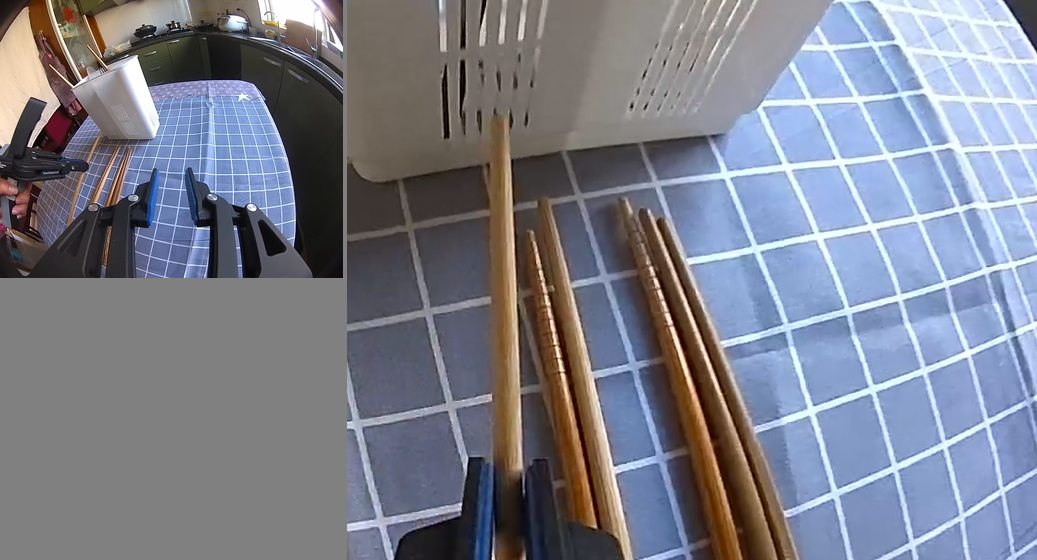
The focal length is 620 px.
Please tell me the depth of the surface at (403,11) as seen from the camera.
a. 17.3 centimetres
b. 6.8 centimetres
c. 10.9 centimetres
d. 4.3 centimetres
c
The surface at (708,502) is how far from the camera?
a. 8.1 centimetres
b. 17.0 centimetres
b
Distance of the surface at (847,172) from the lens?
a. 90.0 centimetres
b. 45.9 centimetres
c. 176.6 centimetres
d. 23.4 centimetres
d
